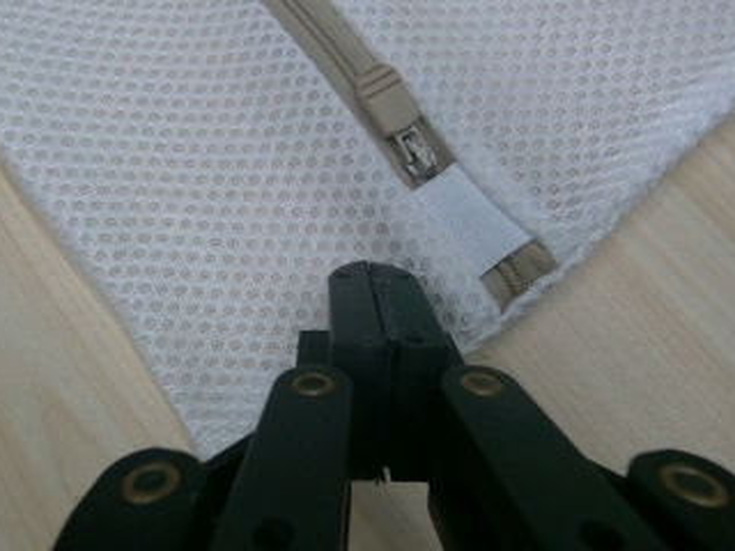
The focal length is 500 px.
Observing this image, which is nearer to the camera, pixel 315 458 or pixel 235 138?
pixel 315 458

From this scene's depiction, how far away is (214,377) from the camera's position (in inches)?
4.25

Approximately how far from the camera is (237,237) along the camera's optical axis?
4.49 inches

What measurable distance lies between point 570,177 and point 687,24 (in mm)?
50

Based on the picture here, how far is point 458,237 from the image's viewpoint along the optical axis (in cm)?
11.4

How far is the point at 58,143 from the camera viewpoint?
0.385 ft

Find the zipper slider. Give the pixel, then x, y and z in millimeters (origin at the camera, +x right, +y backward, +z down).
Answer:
(403, 127), at (8, -119, -35)

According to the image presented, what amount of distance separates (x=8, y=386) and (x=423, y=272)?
0.324ft

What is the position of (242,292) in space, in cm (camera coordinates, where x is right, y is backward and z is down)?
(-2.8, -11.2, 0.4)

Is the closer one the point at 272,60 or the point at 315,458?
the point at 315,458

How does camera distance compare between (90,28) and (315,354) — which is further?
(90,28)

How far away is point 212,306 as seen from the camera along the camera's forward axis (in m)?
0.111

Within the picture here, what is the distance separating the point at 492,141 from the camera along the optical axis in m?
0.121

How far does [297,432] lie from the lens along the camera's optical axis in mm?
52

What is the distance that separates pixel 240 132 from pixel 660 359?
0.109 meters

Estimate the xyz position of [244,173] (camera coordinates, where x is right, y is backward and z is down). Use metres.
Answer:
(-0.029, -0.117, -0.024)

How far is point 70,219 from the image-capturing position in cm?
11.4

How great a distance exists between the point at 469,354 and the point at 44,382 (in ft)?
0.317

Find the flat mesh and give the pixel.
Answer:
[184, 173]
